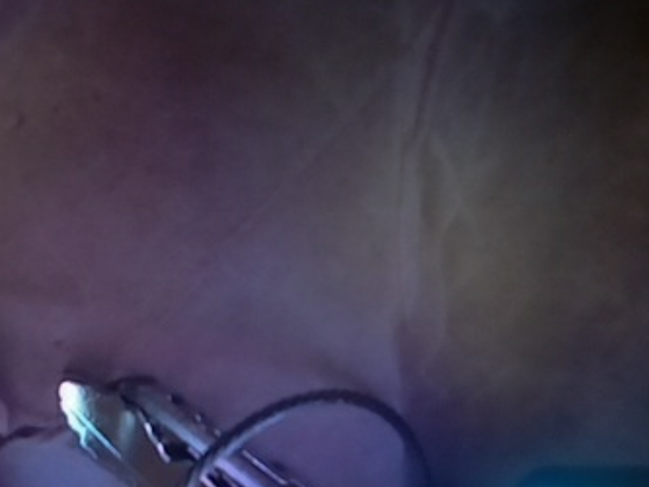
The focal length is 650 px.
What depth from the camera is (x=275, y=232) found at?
0.07 meters

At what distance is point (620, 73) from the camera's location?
0.230 feet

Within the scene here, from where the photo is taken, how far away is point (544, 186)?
0.07 m

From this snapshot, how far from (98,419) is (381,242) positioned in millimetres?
35

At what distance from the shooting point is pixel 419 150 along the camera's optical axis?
70 millimetres

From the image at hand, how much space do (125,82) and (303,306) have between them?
29mm

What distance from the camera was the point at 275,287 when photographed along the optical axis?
6.8 cm

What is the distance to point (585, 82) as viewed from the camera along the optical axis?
2.76 inches

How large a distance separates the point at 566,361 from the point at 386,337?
22mm

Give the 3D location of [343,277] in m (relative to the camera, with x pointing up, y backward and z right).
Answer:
(-0.004, -0.071, 0.002)

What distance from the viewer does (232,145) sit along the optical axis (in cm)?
6.4

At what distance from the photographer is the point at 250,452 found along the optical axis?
0.07 meters

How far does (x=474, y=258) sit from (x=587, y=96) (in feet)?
0.07

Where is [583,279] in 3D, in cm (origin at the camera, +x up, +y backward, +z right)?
(-0.4, -7.6, 2.9)

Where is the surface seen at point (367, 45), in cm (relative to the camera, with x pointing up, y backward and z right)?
(2.0, -6.6, 0.4)

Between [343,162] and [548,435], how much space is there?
42 millimetres

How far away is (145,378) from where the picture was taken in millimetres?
64

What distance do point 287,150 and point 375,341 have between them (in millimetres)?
24
